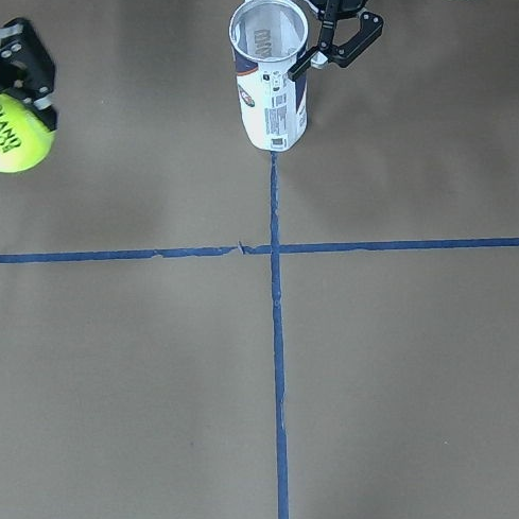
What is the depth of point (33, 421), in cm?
75.1
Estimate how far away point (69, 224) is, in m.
0.838
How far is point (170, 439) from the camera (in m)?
0.750
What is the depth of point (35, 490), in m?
0.725
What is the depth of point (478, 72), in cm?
94.5
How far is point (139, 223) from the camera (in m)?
0.843
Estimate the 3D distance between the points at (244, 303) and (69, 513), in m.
0.265
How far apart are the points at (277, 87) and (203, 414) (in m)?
0.346
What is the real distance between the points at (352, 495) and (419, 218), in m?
0.305
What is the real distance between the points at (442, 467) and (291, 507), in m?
0.158
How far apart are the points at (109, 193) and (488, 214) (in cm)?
44.4
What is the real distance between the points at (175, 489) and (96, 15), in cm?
58.3
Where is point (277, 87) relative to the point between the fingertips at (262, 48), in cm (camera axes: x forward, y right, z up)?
0.8, 1.4, -3.8
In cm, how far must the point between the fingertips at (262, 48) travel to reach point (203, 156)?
20.2
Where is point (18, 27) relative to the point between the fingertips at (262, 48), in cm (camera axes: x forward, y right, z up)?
-18.0, -16.7, -1.2
